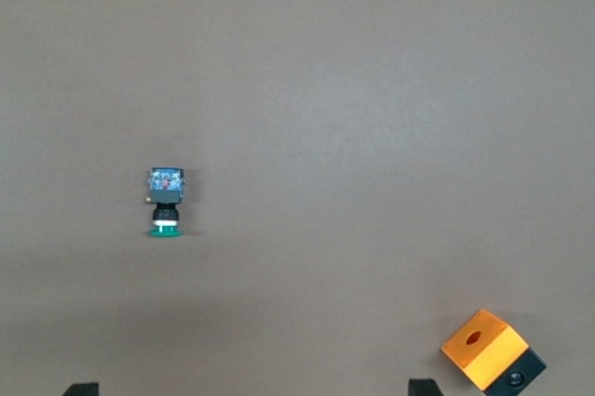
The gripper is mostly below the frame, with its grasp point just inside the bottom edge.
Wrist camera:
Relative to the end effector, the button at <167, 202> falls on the left.
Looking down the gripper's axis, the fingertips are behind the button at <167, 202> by 0.428 m.
